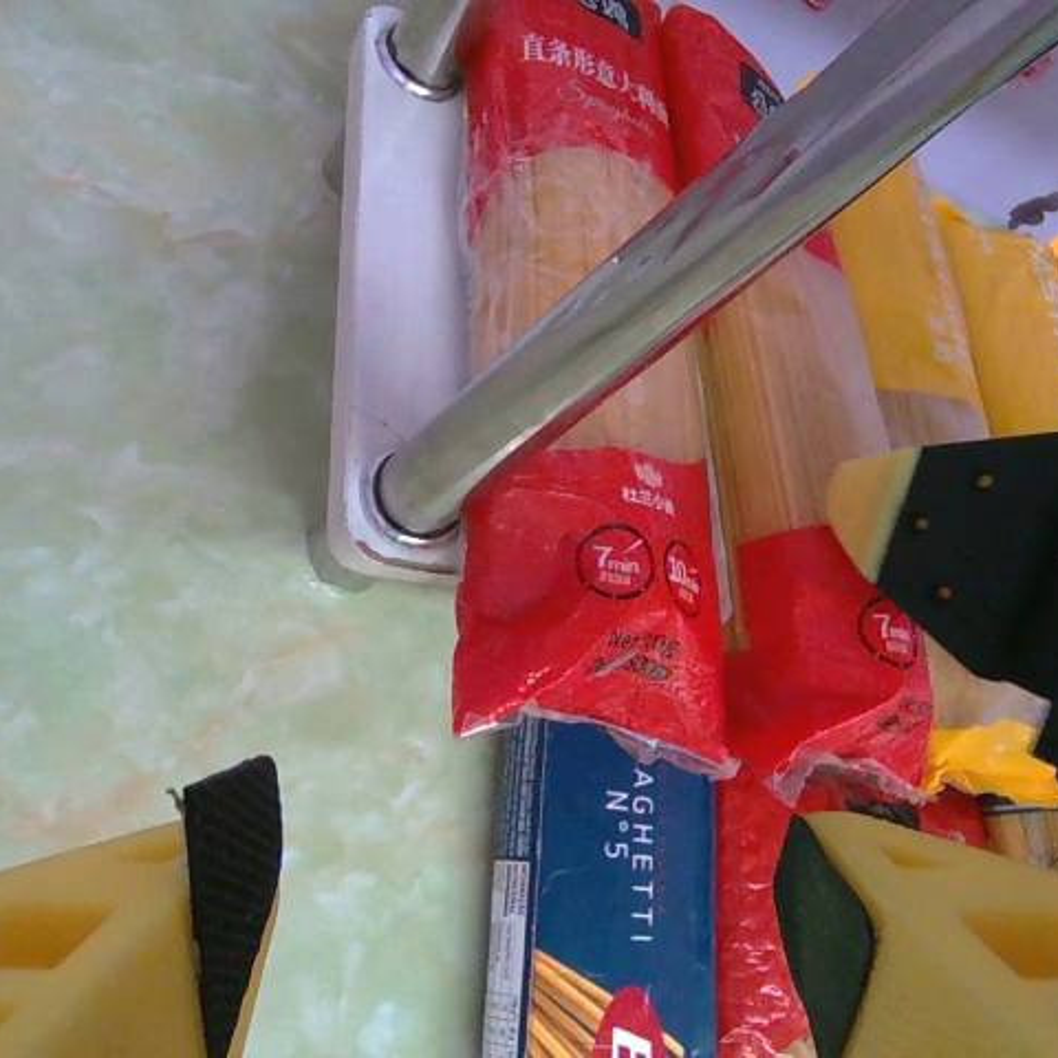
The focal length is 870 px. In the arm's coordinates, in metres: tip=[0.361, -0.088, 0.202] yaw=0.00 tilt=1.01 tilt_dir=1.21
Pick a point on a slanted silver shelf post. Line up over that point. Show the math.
Slanted silver shelf post: pixel (933, 56)
Going straight down, the gripper lands at: (206, 854)
Gap right in the picture ≈ 0.025 m
Gap up in the picture ≈ 0.080 m
Picture right, in the arm's axes = (cos(yaw), sin(yaw)) = (cos(0.00), sin(0.00)) = (1.000, 0.000)
Picture up, in the arm's axes = (-sin(yaw), cos(yaw)) = (0.000, 1.000)
Move = gap right × picture right + gap up × picture up = 0.025 × (1.000, 0.000) + 0.080 × (0.000, 1.000) = (0.025, 0.080) m
New position = tip + move = (0.361, -0.088) + (0.025, 0.080) = (0.386, -0.008) m
Length of the move = √(0.025² + 0.080²) = 0.084 m
Lined up before moving (within 0.02 m)? 0.084 ≥ 0.02, so no
